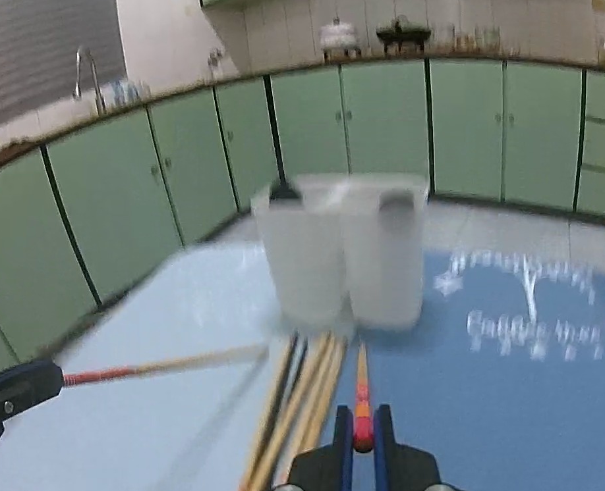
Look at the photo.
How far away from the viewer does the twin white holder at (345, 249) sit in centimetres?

Roughly 35 cm.

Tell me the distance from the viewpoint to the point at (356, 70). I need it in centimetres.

Roughly 194 cm.

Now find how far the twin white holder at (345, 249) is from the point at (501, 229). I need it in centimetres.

Roughly 154 cm.

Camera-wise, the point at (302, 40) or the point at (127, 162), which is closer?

The point at (127, 162).

